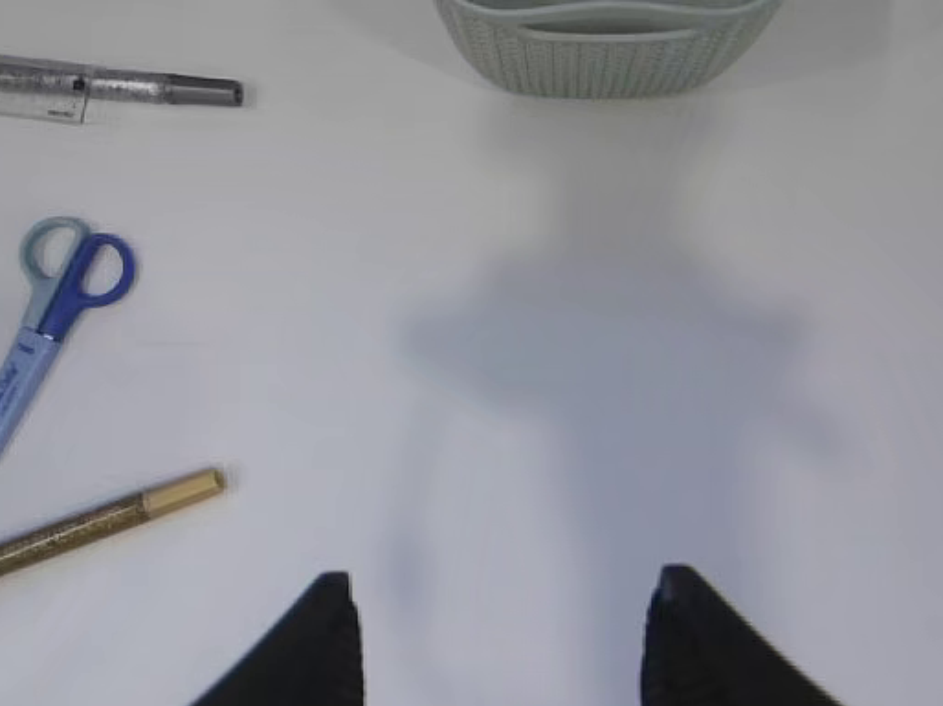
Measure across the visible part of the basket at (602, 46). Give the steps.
True span ≈ 12.3 cm
Edge pixels: (457, 50), (745, 50)
Apparent span = 745 − 457 = 288 px
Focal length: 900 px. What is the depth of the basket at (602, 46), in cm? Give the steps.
Distance from the camera = focal length × true span ÷ apparent span = 900 × 12.3 ÷ 288 = 38.4 cm
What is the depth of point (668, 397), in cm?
40.3
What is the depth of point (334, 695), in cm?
10.1
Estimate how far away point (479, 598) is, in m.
0.395
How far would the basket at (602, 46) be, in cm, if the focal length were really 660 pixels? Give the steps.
Distance from the camera = focal length × true span ÷ apparent span = 660 × 12.3 ÷ 288 = 28.2 cm
